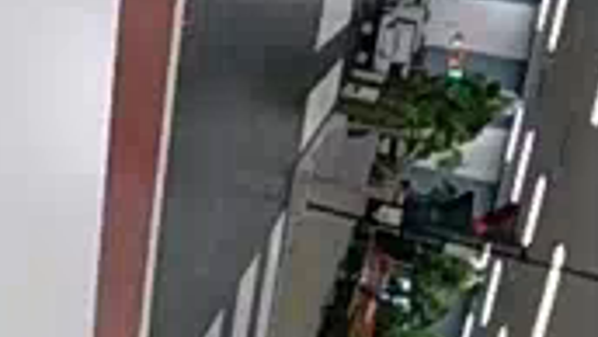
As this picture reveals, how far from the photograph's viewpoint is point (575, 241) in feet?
27.600

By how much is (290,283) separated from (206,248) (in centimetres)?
328.8

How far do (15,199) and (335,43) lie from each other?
729.9cm

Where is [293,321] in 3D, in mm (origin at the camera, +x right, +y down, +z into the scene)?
(-101, 1637, 8493)

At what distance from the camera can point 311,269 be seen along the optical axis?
28.650 ft

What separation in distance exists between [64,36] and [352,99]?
8615 mm

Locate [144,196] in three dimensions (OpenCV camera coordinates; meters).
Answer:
(-0.665, 0.121, 3.197)

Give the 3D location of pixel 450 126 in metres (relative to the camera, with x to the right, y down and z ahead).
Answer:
(1.705, -0.511, 9.261)

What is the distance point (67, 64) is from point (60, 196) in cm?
9.3

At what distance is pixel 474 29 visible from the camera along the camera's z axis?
549.79 inches

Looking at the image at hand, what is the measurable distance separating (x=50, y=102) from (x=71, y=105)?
29 mm

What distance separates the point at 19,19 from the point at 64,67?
0.065m

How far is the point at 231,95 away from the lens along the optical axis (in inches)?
166.68

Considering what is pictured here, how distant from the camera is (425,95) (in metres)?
9.448

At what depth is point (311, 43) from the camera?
633.1cm

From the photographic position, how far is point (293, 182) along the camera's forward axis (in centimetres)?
678.4

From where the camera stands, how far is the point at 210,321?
483.4 cm

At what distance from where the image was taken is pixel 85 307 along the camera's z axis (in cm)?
57.2
